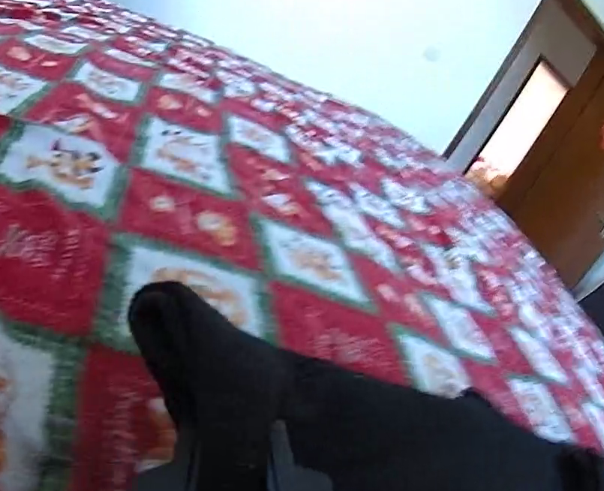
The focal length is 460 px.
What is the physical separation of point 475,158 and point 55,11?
464.1 centimetres

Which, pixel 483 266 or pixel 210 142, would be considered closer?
pixel 210 142

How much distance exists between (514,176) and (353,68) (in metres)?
1.59

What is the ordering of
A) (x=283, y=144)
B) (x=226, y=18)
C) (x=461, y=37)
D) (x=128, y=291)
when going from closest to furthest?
(x=128, y=291), (x=283, y=144), (x=226, y=18), (x=461, y=37)

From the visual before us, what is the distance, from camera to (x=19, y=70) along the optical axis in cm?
37.5

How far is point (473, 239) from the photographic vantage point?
29.76 inches

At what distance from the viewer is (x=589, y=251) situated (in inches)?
95.94

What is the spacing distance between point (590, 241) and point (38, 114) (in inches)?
114.99

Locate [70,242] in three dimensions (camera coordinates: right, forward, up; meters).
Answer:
(-0.114, 0.207, 0.004)

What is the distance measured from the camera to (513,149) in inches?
176.44

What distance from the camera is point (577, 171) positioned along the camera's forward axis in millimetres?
2659

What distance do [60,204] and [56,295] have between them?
2.90 inches

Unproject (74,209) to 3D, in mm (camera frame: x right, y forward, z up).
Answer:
(-124, 232, 23)

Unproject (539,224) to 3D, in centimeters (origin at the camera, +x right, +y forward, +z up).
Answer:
(162.4, 283.6, 19.1)

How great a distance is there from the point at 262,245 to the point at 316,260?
0.05m

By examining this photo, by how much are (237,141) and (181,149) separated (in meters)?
0.11

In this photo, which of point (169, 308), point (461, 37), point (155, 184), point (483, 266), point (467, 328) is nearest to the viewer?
point (169, 308)

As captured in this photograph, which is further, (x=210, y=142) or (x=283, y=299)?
(x=210, y=142)

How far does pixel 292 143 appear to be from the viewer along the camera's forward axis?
0.60 metres

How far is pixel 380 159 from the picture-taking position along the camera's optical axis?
2.999 feet

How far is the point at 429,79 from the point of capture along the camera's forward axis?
2.46 metres

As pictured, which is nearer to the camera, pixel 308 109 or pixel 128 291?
pixel 128 291

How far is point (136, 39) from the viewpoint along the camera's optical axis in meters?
0.77
